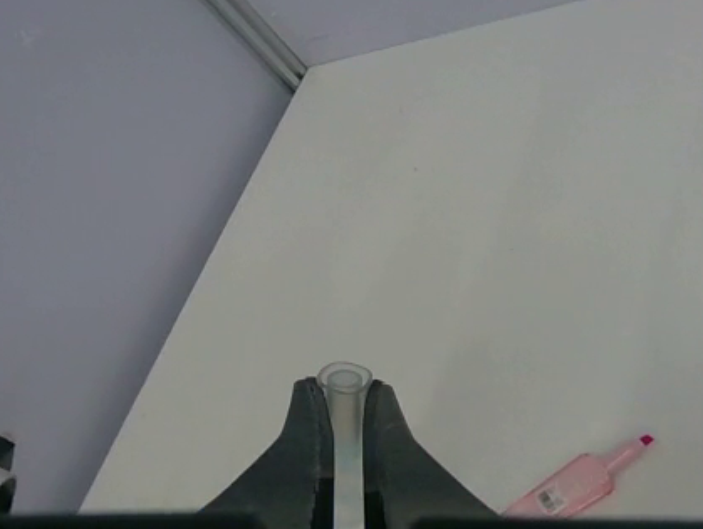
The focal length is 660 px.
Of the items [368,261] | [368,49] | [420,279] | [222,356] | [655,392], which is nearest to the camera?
[655,392]

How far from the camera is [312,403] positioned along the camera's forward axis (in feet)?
0.41

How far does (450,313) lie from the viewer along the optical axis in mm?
513

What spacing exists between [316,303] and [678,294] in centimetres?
31.7

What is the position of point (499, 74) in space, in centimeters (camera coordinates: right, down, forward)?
(14.0, -17.9, 63.7)

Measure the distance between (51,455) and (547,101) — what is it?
0.61 m

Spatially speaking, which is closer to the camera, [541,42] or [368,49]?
[541,42]

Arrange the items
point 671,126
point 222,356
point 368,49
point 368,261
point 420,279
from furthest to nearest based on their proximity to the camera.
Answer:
point 368,49, point 222,356, point 368,261, point 420,279, point 671,126

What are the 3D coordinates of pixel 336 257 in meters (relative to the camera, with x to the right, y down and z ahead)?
(-0.014, -0.006, 0.636)

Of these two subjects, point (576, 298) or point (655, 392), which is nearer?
point (655, 392)

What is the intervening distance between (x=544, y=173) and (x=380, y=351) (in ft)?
0.64

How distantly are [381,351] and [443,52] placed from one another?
0.35 m

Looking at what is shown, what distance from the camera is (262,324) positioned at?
2.134 ft

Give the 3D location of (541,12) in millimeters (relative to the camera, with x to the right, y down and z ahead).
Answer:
(183, -242, 649)

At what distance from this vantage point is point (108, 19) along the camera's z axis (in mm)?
721

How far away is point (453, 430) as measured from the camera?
17.82 inches

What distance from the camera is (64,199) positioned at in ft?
2.28

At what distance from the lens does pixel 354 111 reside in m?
0.76

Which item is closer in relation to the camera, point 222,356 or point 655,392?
point 655,392

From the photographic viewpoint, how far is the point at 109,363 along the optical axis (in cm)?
73.6

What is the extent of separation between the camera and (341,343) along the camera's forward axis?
56.8cm

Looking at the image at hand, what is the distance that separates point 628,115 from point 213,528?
0.54 m

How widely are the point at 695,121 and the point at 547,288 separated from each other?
0.520 feet
